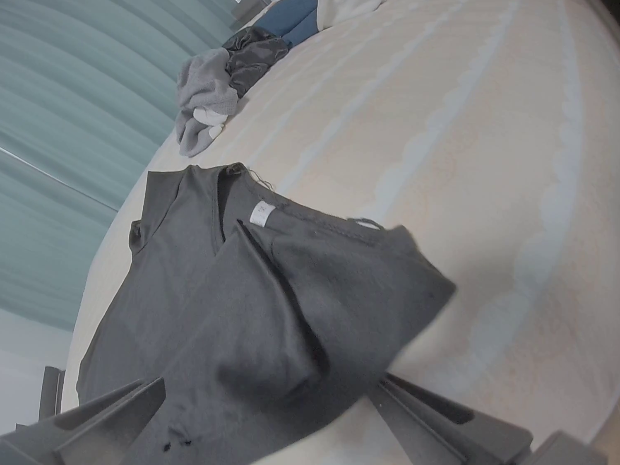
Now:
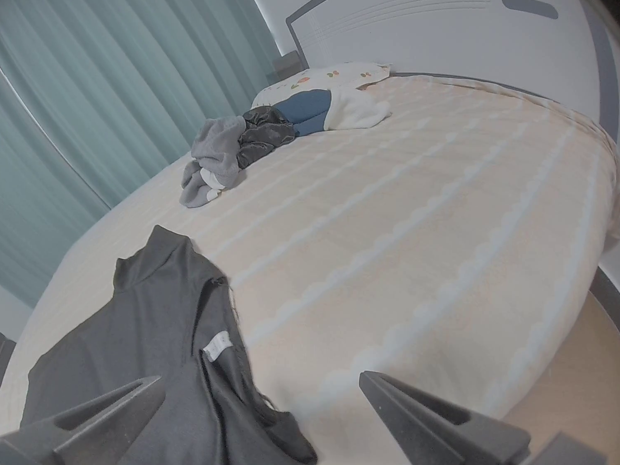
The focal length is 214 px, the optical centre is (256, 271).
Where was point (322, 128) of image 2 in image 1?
[316, 30]
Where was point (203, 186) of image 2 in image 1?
[201, 129]
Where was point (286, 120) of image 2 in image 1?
[272, 34]
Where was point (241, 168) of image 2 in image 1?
[239, 95]
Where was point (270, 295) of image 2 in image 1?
[350, 175]
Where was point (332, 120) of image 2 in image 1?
[325, 16]
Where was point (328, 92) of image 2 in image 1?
out of view
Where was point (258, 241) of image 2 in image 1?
[297, 133]
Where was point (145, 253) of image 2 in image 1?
[156, 217]
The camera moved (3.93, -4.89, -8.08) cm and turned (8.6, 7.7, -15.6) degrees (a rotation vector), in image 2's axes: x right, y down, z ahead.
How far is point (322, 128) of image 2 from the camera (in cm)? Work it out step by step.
Same point in image 1: (316, 30)
Lens distortion: too large to triangulate
Estimated depth ≈ 43.0 cm
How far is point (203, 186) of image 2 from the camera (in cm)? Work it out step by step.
Same point in image 1: (201, 129)
Lens distortion: too large to triangulate
Estimated depth ≈ 48.1 cm
